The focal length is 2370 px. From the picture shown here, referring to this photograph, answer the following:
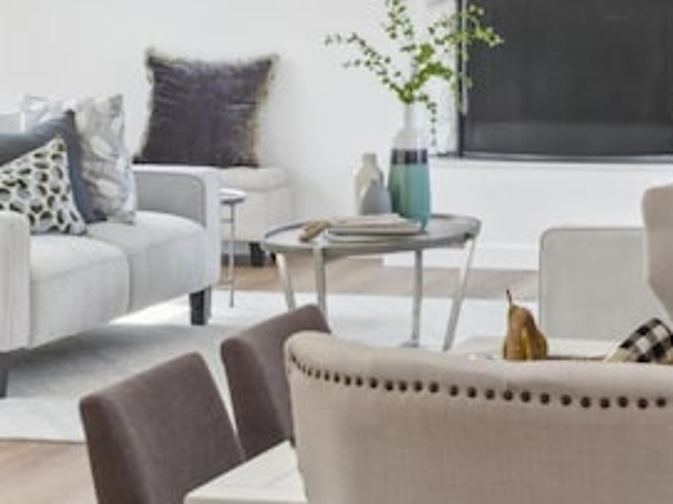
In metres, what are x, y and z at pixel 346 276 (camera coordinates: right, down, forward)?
(0.05, 0.11, 10.84)

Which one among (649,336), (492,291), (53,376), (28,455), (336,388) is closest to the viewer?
(336,388)

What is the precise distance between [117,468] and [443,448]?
755 millimetres

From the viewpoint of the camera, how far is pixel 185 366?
120 inches

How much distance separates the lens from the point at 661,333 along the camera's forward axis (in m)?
3.02

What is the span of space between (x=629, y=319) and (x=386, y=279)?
500 centimetres

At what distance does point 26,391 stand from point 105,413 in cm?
512

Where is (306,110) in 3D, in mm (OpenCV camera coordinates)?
(-145, -686, 11501)

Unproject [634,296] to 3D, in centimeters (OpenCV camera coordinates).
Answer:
(73, 11, 581)

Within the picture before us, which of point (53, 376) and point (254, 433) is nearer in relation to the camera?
point (254, 433)

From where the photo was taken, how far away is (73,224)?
8.47 metres

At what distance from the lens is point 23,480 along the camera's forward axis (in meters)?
6.41

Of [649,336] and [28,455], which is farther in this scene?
[28,455]

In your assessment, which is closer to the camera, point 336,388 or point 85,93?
point 336,388

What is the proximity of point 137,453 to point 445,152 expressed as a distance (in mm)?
8606

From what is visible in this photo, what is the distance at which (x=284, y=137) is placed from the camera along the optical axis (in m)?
11.5

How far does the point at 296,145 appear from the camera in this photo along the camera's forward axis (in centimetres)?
1151

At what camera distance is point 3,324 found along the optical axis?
757 cm

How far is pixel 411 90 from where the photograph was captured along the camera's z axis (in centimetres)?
813

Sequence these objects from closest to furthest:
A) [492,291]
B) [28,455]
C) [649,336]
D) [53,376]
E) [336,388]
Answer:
1. [336,388]
2. [649,336]
3. [28,455]
4. [53,376]
5. [492,291]

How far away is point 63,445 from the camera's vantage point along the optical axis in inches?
272

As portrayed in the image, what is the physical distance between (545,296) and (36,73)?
640cm

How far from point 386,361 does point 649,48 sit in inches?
359
